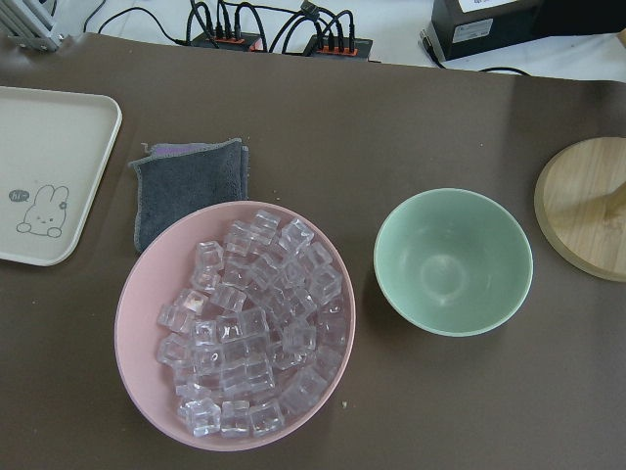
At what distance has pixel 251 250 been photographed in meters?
0.415

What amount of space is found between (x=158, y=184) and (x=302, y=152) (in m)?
0.167

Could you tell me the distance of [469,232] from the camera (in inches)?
16.96

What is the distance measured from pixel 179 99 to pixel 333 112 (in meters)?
0.194

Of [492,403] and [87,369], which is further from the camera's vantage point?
[87,369]

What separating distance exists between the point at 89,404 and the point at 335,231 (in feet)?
0.991

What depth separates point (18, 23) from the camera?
1.877 feet

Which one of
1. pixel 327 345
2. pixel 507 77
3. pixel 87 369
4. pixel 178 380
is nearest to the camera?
pixel 327 345

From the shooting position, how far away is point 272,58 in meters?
0.563

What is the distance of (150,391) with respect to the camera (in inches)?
14.69

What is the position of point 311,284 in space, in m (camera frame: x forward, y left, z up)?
(0.379, 0.002, -0.043)

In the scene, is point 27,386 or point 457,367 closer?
point 457,367

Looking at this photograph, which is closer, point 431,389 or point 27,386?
point 431,389

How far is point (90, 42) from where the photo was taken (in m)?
0.607

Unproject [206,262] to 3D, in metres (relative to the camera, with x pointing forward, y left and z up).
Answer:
(0.428, 0.102, -0.028)

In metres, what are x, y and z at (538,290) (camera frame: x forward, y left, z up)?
(0.433, -0.215, -0.054)

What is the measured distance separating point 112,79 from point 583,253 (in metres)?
0.580

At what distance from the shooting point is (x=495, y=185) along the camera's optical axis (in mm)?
473

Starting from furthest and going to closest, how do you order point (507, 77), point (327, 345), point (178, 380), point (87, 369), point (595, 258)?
point (507, 77)
point (87, 369)
point (595, 258)
point (178, 380)
point (327, 345)

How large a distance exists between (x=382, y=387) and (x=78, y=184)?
41.5 cm

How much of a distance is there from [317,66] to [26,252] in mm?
403

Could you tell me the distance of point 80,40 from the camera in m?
0.610

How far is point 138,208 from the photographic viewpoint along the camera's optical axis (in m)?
0.508
